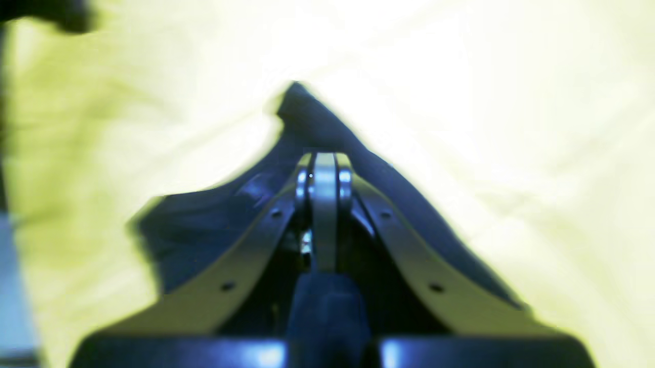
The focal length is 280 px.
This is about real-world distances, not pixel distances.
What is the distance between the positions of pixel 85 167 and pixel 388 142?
316 mm

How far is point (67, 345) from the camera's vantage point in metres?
0.23

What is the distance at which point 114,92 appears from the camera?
1.046 ft

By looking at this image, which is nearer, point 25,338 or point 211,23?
point 25,338

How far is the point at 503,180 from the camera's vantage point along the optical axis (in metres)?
0.26

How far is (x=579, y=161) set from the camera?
0.26 m

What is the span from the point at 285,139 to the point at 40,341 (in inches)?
11.03

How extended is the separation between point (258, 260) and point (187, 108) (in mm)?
294

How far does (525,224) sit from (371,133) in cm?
16.2

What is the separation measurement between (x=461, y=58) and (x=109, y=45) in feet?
1.36

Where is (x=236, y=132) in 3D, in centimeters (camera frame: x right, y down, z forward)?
(-9.6, -5.4, 29.4)

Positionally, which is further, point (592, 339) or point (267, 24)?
point (267, 24)

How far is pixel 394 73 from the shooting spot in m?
0.30

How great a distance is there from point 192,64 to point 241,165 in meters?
0.14

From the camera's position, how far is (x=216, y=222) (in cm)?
26.4

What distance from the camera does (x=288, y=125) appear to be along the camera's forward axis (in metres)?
0.29

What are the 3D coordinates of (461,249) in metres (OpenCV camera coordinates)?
(0.117, 0.057, 0.246)

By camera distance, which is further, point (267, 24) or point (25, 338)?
point (267, 24)

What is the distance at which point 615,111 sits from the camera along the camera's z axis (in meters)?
0.28

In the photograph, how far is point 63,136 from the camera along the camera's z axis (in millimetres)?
306

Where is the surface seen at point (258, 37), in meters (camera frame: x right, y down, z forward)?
(-0.081, -0.172, 0.327)
